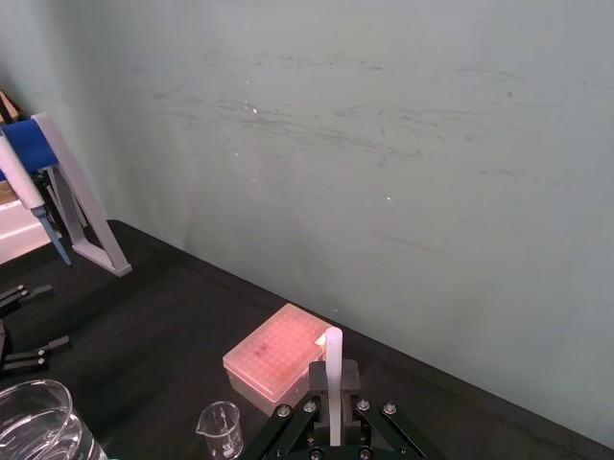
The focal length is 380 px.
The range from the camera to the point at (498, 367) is 75 cm.
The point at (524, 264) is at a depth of 62 cm.
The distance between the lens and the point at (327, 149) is 75 cm.
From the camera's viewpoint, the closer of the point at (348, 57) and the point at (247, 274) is the point at (348, 57).
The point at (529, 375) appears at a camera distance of 72 cm.
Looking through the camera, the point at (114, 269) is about 67 cm away.
